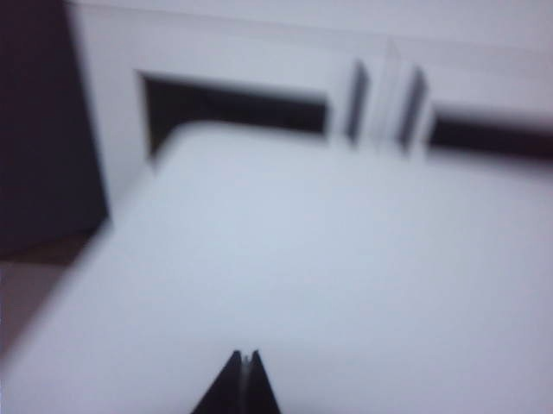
Checking: how far is pixel (341, 237) from pixel (318, 91)? In cm, please. Roughly is fine. Tell me briefly.

Estimated: 26 cm.

pixel (341, 237) further from lens than pixel (165, 47)

Nope

depth of pixel (181, 146)
In cm, please. Roughly is fine. Tell me briefly.

47 cm, roughly.

How far into the scene is pixel (537, 304), counting from the camera? In cm, please. Roughly is fine. Tell me briefly.

31 cm, roughly.

